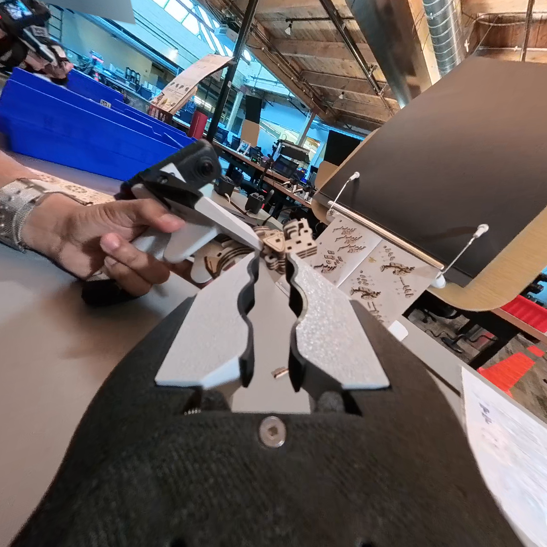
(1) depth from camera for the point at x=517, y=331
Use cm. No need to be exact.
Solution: 132 cm
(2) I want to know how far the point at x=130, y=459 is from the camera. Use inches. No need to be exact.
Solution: 2 in
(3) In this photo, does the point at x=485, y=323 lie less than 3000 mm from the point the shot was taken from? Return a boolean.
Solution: true
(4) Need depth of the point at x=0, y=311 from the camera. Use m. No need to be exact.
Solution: 0.16 m
